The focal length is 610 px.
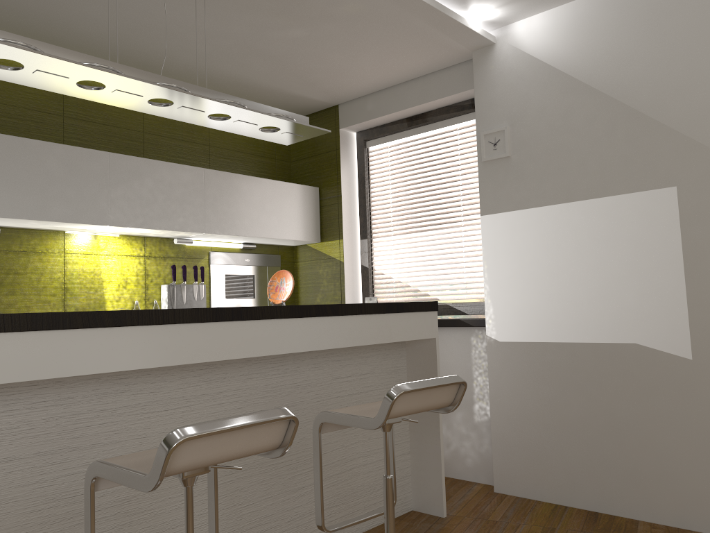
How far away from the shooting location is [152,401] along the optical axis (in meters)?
2.27

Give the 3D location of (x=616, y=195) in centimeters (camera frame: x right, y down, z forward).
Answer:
(136, -37, 320)

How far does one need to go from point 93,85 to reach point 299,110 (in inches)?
60.3

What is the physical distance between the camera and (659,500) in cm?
303

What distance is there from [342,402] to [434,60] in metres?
2.24

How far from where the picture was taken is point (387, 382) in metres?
3.28

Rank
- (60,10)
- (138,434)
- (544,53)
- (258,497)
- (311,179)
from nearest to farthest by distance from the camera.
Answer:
(138,434) → (258,497) → (60,10) → (544,53) → (311,179)

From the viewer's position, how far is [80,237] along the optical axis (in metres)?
3.73

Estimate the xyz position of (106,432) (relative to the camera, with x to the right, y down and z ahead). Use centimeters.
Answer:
(-86, 58, 213)

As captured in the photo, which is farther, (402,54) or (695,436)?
(402,54)

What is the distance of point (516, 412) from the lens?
3546mm

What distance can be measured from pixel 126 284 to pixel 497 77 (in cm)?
264

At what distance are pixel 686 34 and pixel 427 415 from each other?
2308 mm

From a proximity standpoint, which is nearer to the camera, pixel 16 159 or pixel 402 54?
pixel 16 159

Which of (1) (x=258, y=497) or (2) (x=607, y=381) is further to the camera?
(2) (x=607, y=381)

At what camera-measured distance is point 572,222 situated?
335 centimetres

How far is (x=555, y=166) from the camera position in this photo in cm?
343

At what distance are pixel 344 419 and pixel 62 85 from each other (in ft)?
5.33

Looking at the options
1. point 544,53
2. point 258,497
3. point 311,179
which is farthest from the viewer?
point 311,179

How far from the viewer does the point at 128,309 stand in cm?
393

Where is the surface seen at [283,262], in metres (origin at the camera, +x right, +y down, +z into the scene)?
(-0.57, -0.03, 4.94)

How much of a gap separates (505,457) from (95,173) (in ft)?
9.41

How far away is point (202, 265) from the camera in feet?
14.3
